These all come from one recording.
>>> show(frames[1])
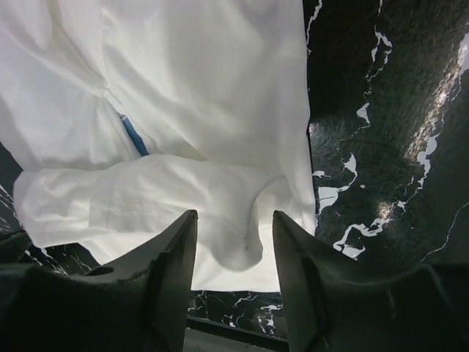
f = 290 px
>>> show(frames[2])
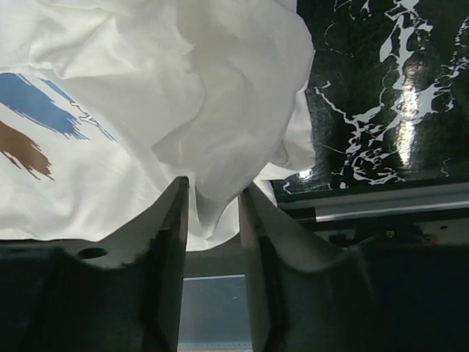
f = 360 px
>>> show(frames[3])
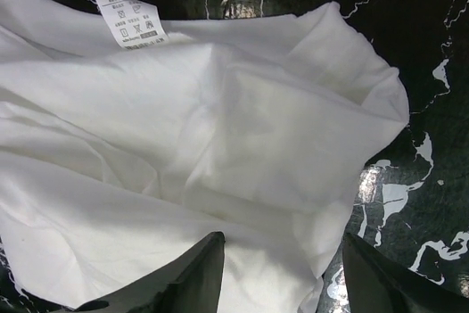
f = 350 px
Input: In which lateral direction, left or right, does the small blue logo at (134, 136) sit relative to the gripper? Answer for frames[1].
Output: left
